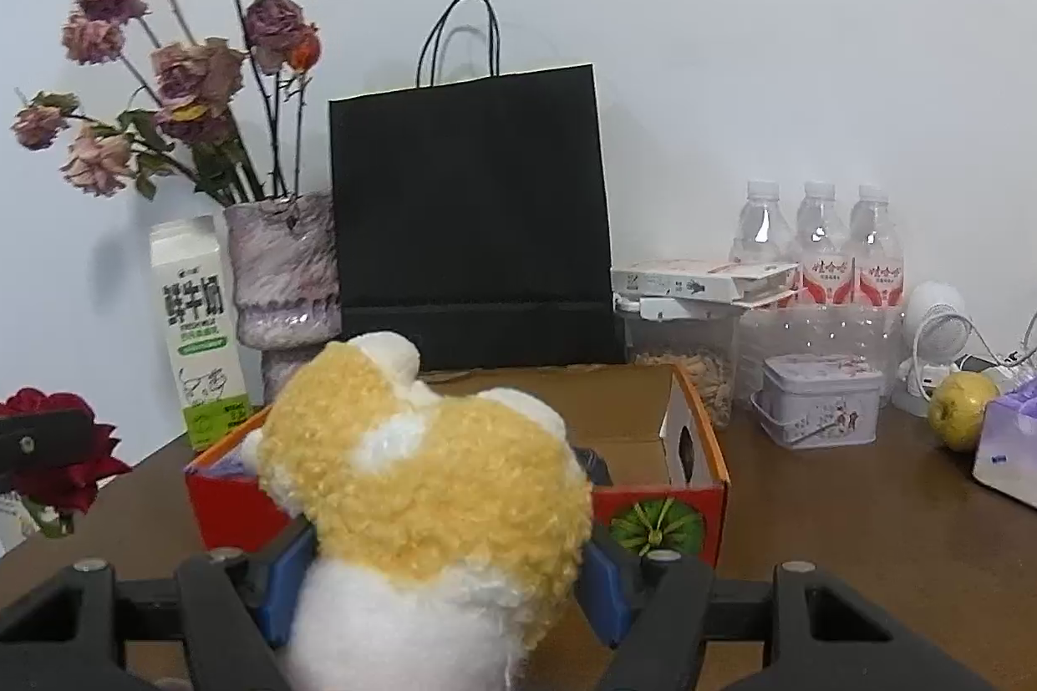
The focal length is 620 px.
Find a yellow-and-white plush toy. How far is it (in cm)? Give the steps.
Pixel: (450, 510)
Edges: (317, 536), (588, 485)
Apparent size = sqrt((588 - 317)^2 + (536 - 485)^2) = 276 px
True size ≈ 5.5 cm
Depth = focal length * true size / apparent size = 620 * 5.5 / 276 = 12.4 cm
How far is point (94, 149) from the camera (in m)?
0.479
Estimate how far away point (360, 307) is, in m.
0.585
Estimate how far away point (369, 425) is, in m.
0.135
